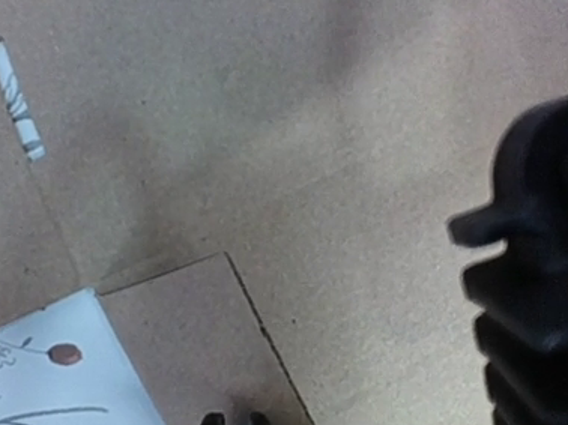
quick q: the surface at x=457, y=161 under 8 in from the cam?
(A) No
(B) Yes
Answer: (B) Yes
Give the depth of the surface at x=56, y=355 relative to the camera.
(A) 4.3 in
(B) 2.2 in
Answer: (A) 4.3 in
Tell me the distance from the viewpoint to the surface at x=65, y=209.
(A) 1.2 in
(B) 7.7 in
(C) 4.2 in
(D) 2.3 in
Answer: (C) 4.2 in
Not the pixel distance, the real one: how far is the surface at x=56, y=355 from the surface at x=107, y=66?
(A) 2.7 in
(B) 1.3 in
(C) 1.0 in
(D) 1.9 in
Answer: (A) 2.7 in
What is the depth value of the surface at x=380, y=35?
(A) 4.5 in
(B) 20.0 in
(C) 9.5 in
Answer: (A) 4.5 in
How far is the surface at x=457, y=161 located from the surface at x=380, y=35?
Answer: 1.4 in
